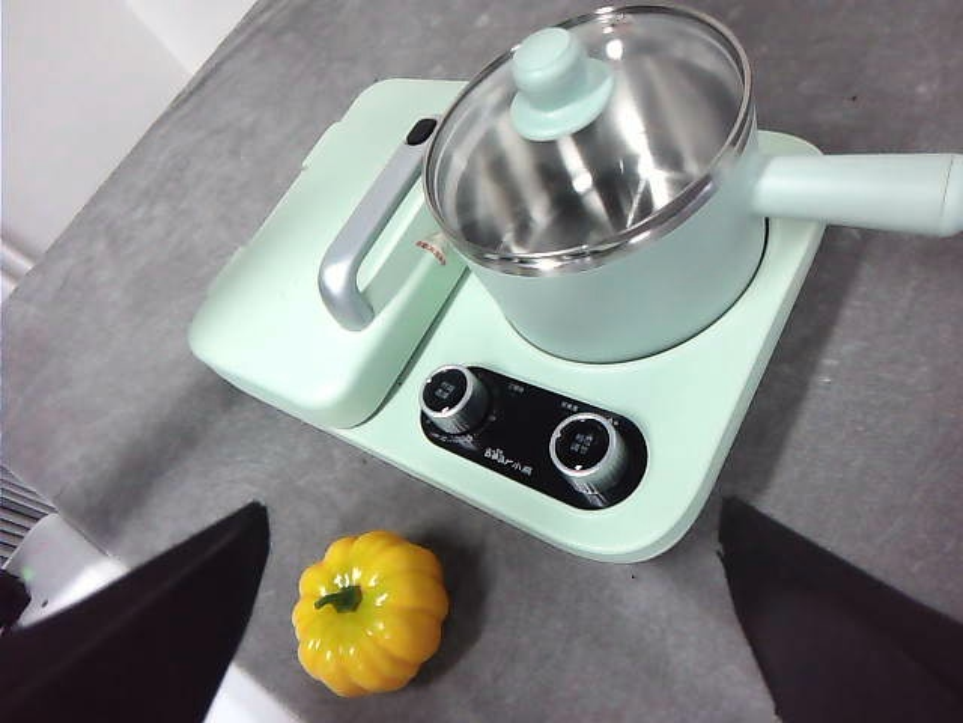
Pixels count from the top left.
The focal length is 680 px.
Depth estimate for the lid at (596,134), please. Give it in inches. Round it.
12 in.
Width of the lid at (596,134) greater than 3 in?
Yes.
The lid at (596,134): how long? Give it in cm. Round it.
15 cm.
